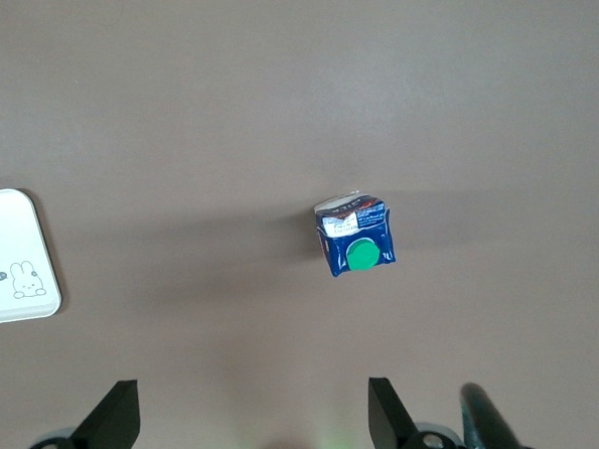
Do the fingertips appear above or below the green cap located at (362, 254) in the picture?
Below.

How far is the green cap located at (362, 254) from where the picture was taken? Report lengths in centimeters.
39.6 cm.

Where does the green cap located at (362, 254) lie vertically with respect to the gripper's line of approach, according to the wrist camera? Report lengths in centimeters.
Up: 2.1 cm.

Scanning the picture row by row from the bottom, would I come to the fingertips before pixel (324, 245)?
Yes.

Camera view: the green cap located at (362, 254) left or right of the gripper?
Right.

